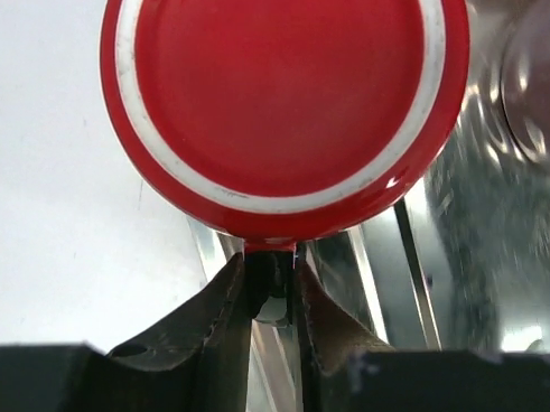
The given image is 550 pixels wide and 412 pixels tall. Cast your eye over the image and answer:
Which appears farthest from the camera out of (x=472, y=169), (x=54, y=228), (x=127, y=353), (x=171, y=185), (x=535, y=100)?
(x=54, y=228)

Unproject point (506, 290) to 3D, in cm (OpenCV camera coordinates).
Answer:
(10.1, 3.7, 18.7)

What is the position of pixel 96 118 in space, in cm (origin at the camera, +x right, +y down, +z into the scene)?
(-7.7, -3.8, 19.4)

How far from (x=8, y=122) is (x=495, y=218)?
0.217 metres

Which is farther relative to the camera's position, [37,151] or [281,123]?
[37,151]

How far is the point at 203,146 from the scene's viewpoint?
117 millimetres

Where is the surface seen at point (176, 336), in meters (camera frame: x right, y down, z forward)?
(-0.018, 0.024, 0.082)

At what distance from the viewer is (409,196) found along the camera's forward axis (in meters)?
0.186

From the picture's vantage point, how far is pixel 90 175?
19.8 centimetres

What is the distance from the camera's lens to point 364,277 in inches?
7.56

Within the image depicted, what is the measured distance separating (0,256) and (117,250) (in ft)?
0.188

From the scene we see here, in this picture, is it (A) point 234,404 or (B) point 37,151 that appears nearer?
(A) point 234,404

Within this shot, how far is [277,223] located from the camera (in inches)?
4.41

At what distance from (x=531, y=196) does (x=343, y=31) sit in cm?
12.0

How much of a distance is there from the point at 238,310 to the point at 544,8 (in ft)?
0.518

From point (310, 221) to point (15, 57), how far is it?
0.532ft

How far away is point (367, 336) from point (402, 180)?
0.142 feet

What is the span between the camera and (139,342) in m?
0.079

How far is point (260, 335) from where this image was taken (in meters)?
0.198

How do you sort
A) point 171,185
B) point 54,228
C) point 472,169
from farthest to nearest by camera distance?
1. point 54,228
2. point 472,169
3. point 171,185

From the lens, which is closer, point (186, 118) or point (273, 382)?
point (186, 118)

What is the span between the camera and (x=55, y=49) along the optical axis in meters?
0.191

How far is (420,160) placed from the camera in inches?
4.21
